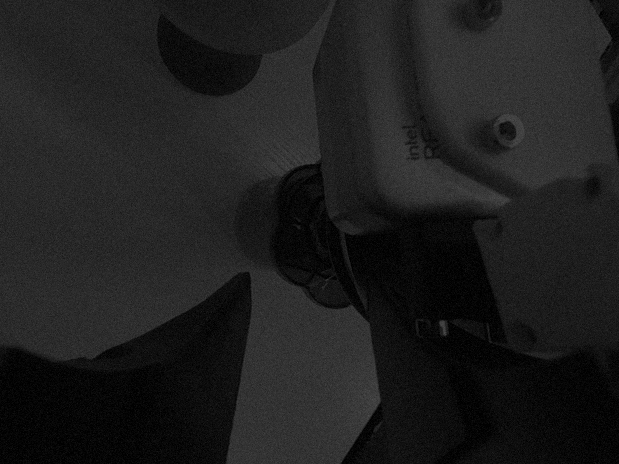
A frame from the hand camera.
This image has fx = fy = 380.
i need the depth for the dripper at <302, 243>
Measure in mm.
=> around 217 mm
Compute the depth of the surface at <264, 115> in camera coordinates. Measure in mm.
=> around 359 mm
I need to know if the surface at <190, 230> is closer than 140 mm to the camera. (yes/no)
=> no
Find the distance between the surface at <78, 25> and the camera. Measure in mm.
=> around 301 mm
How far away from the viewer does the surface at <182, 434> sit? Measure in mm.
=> around 70 mm
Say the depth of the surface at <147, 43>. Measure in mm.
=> around 320 mm
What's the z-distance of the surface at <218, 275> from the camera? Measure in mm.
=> around 349 mm
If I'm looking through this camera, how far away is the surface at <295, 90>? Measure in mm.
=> around 370 mm
